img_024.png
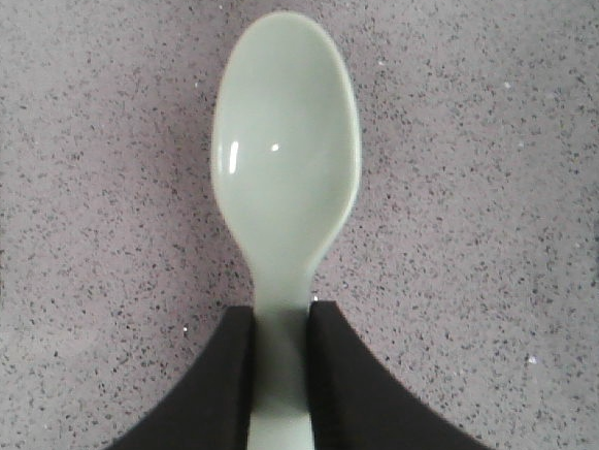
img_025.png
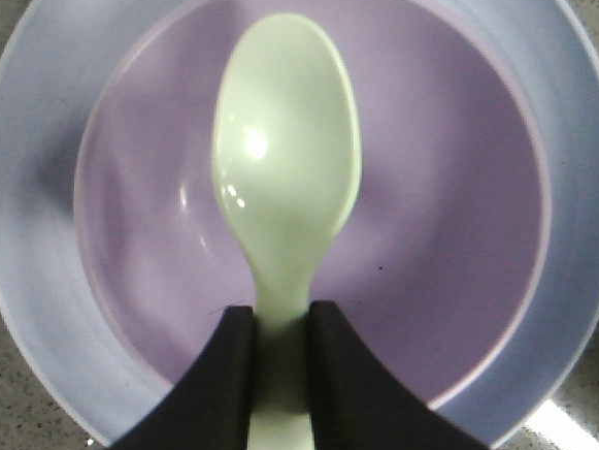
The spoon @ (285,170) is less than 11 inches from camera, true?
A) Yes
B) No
A
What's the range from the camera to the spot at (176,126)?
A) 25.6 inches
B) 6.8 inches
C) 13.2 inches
B
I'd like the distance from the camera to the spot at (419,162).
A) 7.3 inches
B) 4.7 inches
A
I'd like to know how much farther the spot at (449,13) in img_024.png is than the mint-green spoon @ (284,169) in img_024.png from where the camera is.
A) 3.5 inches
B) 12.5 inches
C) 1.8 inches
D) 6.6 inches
D
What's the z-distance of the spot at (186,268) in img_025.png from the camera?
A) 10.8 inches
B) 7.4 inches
B
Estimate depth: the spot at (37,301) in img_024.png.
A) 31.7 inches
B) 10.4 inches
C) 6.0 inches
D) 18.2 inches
B
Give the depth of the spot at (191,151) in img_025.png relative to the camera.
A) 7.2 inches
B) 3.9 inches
A
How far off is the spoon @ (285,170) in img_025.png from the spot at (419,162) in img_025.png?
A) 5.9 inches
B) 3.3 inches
B
